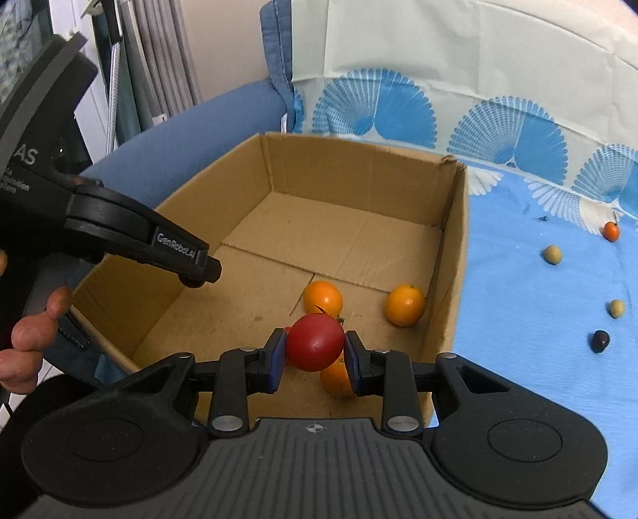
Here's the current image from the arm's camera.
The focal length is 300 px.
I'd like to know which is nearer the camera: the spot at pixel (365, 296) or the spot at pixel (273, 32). the spot at pixel (365, 296)
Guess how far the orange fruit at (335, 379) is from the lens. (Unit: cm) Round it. about 22 centimeters
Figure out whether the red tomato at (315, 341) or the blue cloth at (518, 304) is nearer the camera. the red tomato
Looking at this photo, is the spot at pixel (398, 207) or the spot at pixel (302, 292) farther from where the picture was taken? the spot at pixel (398, 207)
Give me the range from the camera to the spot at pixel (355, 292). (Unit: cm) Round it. about 31 centimeters
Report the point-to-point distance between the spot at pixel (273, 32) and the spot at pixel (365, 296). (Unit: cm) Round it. about 61 centimeters
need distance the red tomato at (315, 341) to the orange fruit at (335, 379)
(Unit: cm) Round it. about 10 centimeters
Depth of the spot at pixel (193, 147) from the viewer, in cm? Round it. about 39 centimeters
